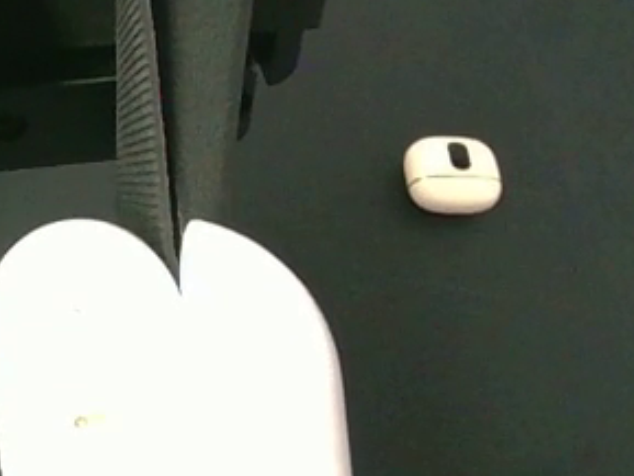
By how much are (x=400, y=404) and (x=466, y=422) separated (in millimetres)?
35

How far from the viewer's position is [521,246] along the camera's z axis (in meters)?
0.57

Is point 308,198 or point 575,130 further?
point 575,130

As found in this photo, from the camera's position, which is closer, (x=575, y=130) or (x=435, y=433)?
(x=435, y=433)

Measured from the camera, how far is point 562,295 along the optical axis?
1.858 feet

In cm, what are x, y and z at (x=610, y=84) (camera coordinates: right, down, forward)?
(18.1, -9.8, 64.8)

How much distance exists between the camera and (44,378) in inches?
4.58

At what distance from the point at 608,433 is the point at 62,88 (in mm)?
447

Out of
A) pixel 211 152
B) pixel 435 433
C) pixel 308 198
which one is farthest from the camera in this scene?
pixel 308 198

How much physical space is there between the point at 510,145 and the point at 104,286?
508 millimetres

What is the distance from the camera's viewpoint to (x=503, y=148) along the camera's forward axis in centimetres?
60.0

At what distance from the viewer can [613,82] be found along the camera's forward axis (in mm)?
650

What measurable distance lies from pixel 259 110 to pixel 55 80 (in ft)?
1.35

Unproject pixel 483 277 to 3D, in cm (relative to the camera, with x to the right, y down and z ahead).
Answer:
(8.9, 2.2, 55.6)

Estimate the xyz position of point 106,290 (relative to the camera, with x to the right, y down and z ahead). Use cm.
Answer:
(-2.7, 0.7, 11.8)

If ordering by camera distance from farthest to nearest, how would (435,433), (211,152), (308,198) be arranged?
(308,198)
(435,433)
(211,152)

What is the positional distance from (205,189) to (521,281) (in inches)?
17.97

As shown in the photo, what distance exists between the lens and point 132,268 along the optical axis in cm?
11.9

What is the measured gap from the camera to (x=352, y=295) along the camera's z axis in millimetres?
526

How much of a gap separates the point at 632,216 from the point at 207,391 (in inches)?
20.73

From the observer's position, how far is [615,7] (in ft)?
2.23

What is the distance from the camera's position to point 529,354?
21.38 inches
